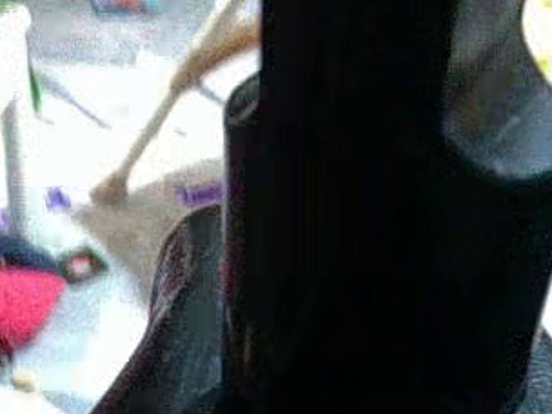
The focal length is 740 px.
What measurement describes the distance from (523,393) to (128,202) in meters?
1.30

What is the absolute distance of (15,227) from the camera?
1.17 meters

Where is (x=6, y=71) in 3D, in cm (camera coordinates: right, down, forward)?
(-35.4, -17.8, 98.4)

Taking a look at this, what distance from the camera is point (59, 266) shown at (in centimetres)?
117.2

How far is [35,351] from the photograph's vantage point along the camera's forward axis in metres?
1.03

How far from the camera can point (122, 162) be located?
128.8 centimetres

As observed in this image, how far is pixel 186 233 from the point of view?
0.283 feet

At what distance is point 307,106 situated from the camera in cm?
5.6

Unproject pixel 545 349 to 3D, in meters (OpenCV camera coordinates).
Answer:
(0.026, 0.014, 0.069)

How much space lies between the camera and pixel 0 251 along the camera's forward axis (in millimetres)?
1127

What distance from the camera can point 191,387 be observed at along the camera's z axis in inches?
2.47

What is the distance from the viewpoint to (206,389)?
6.3 centimetres

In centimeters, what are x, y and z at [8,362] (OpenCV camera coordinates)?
(-36.9, 21.5, 101.3)
